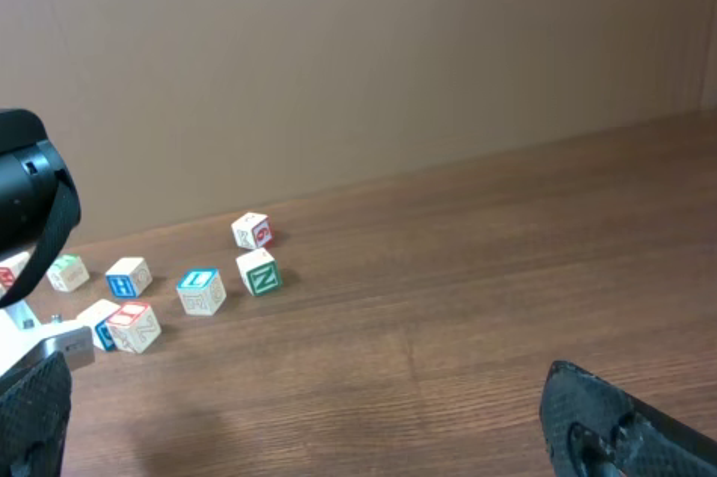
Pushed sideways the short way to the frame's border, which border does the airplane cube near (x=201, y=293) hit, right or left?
left
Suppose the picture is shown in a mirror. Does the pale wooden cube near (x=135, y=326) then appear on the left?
no
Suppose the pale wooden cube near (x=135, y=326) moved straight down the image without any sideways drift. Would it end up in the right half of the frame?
no
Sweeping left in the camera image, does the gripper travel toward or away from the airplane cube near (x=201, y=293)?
toward
